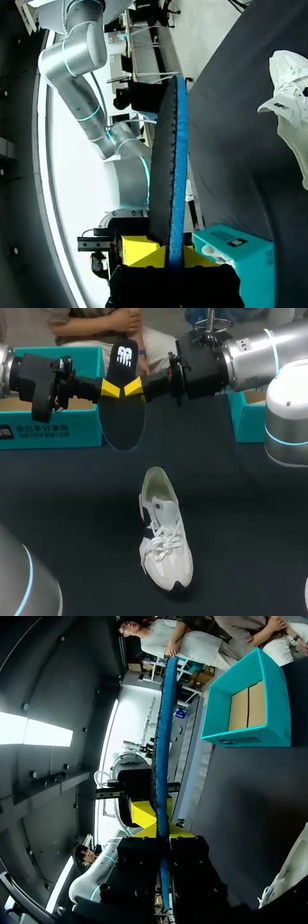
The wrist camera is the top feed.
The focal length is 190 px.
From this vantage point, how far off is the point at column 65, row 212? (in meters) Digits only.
2.986
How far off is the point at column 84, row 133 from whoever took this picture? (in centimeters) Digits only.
328.6
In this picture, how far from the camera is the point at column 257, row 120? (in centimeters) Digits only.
45.6
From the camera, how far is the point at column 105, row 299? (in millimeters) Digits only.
2742
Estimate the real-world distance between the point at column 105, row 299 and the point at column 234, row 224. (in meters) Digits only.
3.454
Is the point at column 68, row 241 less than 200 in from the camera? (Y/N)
Y.
